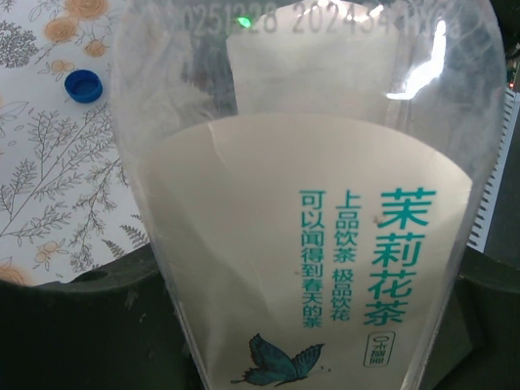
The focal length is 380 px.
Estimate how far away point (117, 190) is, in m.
0.348
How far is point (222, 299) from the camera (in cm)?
6.7
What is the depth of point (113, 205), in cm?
34.2
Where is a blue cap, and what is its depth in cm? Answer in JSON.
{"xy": [82, 84], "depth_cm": 36.7}
